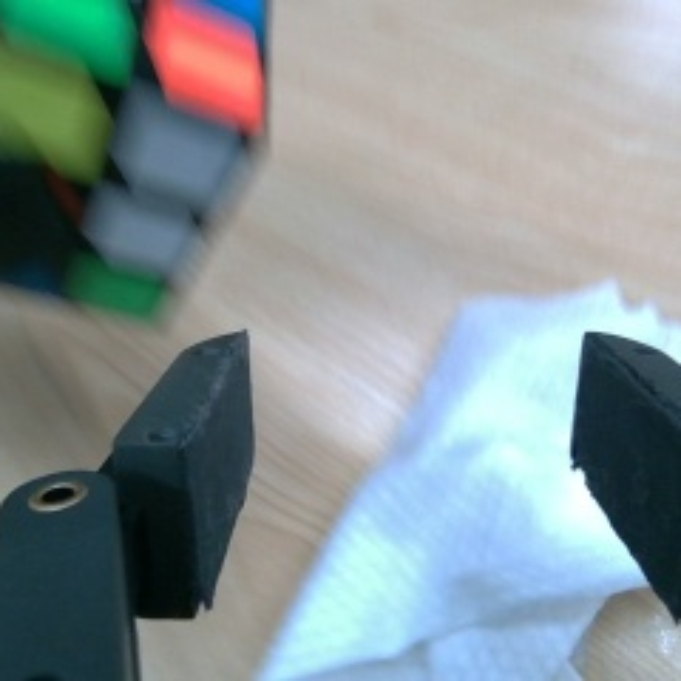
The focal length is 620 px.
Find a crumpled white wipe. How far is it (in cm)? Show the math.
Location: (489, 497)
Opposite edges: (390, 454), (634, 587)
Apparent size = sqrt((634 - 390)^2 + (587 - 454)^2) = 278 px
Actual size: about 6.5 cm
Distance = focal length * actual size / apparent size = 620 * 6.5 / 278 = 14.5 cm
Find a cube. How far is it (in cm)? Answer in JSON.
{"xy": [46, 129], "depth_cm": 8.0}
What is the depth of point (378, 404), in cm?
17.8
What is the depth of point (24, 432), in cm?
19.9
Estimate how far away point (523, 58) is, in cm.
27.0
